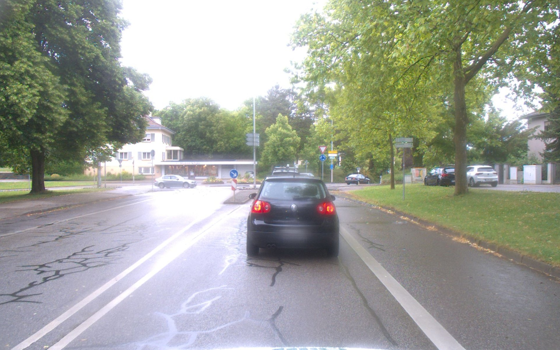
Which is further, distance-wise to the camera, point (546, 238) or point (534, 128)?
point (534, 128)

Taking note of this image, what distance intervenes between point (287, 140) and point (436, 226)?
64707mm

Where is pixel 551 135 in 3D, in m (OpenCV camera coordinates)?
(22.36, -3.08, 38.72)

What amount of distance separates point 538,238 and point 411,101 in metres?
14.2

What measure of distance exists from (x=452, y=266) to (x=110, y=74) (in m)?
26.4

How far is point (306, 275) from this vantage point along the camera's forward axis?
786cm

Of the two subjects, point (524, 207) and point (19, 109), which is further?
point (19, 109)

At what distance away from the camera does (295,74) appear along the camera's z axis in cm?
1941

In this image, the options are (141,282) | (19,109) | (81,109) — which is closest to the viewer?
(141,282)

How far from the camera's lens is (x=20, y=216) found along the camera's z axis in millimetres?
19025

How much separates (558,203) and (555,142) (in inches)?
1118

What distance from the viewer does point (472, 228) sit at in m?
12.2

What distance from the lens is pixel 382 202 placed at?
22.7 m

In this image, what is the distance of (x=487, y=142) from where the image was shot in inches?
1775

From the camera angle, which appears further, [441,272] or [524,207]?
[524,207]

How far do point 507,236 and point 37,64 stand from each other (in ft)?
72.3

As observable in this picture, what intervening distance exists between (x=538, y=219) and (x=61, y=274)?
11.9 metres

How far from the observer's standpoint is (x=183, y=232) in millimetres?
12139

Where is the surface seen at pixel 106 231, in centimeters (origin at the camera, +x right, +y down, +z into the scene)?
(-474, 147, 1297)

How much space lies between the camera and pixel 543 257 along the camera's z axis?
832 cm

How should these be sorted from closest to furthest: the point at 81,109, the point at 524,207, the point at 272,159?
1. the point at 524,207
2. the point at 81,109
3. the point at 272,159

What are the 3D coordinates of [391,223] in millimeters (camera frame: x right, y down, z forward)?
(3571, 1488, 15093)

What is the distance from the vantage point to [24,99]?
2080 centimetres
